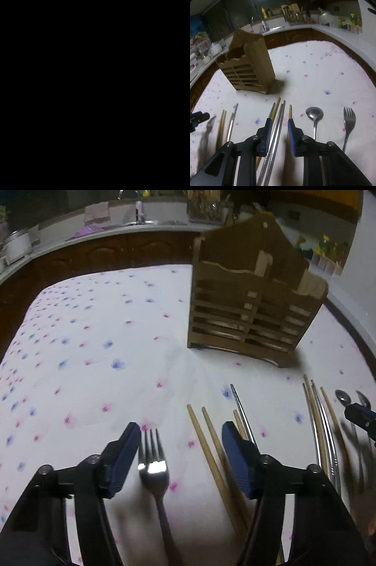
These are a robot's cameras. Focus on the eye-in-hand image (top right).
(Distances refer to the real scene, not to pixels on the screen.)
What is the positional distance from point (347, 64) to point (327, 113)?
0.21 metres

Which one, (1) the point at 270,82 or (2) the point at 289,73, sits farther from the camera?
(2) the point at 289,73

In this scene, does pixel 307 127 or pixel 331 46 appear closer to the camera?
pixel 307 127

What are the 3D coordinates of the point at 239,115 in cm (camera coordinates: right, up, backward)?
(-11.1, -5.7, -20.2)

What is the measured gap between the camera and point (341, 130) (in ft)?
0.41

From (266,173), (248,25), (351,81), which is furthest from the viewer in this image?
(248,25)

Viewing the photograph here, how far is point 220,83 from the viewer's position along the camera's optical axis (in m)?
0.37

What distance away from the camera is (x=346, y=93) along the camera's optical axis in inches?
6.83

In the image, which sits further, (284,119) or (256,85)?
(256,85)

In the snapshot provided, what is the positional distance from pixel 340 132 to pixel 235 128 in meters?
0.23

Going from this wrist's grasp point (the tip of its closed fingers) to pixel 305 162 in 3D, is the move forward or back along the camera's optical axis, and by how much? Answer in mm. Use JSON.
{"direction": "back", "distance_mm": 76}

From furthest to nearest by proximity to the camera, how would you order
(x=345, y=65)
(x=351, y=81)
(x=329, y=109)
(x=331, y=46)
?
(x=331, y=46) → (x=345, y=65) → (x=351, y=81) → (x=329, y=109)

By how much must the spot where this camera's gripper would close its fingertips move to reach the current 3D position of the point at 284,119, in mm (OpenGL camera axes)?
(9, -8, -45)

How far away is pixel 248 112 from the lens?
0.665 feet

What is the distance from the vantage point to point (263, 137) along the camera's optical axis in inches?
3.12

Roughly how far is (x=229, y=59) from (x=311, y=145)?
0.23 m

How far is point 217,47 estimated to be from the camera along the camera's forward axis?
1.18 metres

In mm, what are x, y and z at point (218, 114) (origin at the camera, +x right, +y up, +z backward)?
(-207, -67, -220)

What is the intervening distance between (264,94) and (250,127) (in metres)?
0.10

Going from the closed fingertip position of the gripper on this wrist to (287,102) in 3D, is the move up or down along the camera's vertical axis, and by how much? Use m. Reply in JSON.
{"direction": "up", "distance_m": 0.022}

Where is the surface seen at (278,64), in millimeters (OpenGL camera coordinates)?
(-18, 106, -321)

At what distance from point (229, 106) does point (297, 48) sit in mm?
384

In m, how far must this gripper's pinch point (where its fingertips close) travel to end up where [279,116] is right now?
0.05

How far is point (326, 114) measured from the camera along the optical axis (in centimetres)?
15.6

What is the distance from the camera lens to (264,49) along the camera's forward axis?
188 millimetres

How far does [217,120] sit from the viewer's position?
0.20 meters

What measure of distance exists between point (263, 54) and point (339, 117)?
8.39 inches
